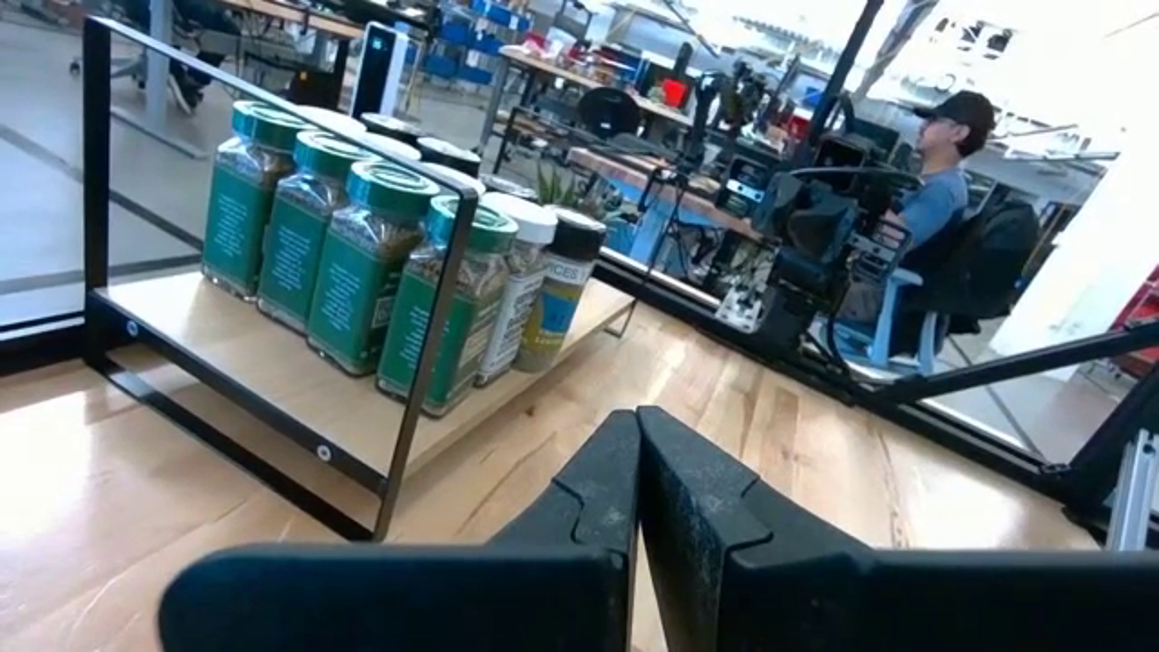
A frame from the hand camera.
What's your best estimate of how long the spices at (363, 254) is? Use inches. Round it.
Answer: 4 in
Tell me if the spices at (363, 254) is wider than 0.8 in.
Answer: yes
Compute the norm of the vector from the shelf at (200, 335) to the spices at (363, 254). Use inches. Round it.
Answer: 4 in
